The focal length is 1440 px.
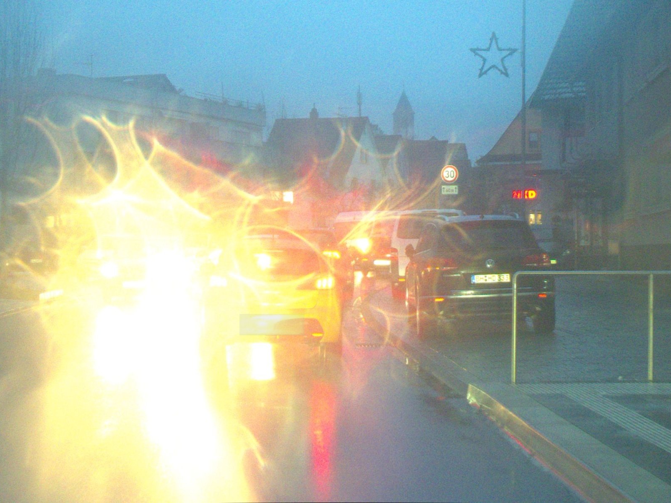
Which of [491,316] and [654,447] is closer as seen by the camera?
[654,447]

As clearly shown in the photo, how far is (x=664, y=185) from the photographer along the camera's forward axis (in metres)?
33.4

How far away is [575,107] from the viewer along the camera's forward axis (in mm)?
59192

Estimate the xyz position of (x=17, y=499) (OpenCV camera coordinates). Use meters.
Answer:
(-1.79, 1.39, 8.10)

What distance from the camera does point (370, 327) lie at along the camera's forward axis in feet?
53.2

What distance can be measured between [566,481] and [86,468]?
3045mm

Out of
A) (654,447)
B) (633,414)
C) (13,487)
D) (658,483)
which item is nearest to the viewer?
(658,483)

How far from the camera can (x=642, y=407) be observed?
36.5 feet

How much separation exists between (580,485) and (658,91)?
26.4m

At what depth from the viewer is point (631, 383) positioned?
551 inches

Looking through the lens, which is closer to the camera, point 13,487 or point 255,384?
point 13,487

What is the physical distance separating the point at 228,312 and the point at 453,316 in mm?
4367

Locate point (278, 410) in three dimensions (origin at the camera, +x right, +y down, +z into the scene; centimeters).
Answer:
(-65, 179, 1630)

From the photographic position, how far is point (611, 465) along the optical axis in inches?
334

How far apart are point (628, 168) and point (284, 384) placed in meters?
24.1

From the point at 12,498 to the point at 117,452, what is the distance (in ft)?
6.09

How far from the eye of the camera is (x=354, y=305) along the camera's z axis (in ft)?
54.6

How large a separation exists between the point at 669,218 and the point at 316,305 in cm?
1786

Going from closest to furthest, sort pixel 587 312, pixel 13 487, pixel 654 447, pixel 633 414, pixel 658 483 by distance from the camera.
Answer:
pixel 658 483
pixel 13 487
pixel 654 447
pixel 633 414
pixel 587 312

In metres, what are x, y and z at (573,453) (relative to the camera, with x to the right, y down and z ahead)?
(1.52, 1.28, 9.16)

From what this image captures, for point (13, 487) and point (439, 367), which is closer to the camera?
point (13, 487)

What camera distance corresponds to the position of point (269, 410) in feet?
53.4

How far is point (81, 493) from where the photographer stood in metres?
8.23
